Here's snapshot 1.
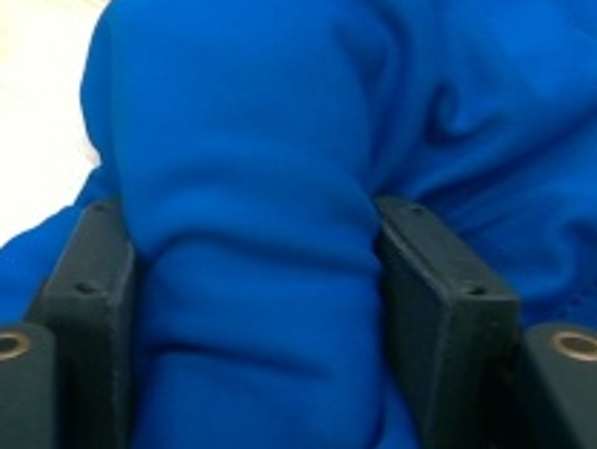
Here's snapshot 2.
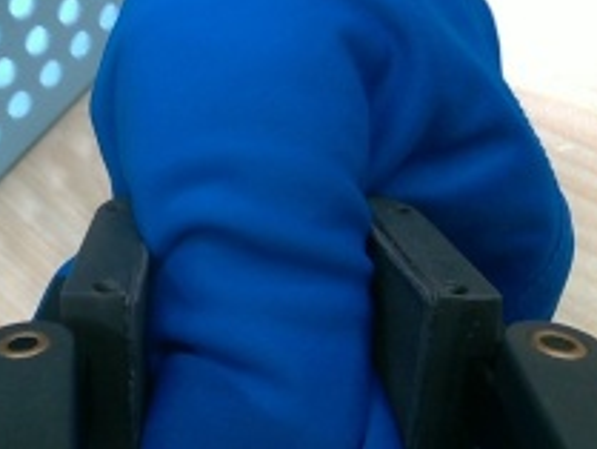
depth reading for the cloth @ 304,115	8.0 centimetres.
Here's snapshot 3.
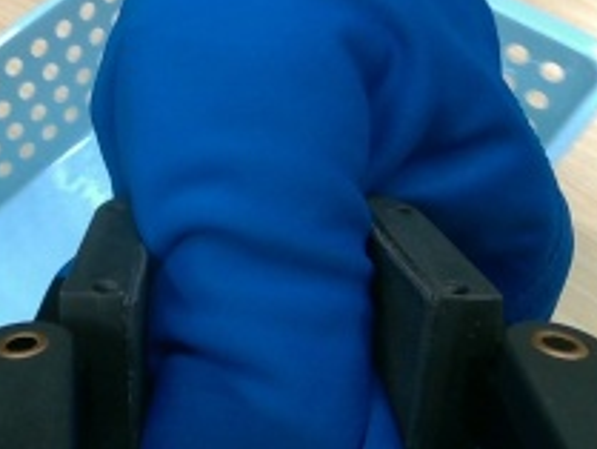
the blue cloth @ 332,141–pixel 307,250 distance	1.5 centimetres.
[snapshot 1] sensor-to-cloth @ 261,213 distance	8.2 centimetres.
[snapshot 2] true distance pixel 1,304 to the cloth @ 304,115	14.0 centimetres.
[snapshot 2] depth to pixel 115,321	7.0 centimetres.
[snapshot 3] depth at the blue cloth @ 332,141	8.3 centimetres.
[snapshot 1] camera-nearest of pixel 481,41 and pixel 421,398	Pixel 421,398.
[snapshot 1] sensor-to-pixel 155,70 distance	8.5 centimetres.
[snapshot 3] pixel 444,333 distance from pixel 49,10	25.0 centimetres.
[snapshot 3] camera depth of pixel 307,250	7.8 centimetres.
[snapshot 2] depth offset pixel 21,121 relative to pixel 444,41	10.1 centimetres.
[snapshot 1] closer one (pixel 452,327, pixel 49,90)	Pixel 452,327.
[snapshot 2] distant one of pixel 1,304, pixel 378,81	Pixel 1,304.
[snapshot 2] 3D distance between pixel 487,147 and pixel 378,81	2.1 centimetres.
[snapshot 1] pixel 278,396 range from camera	7.7 centimetres.
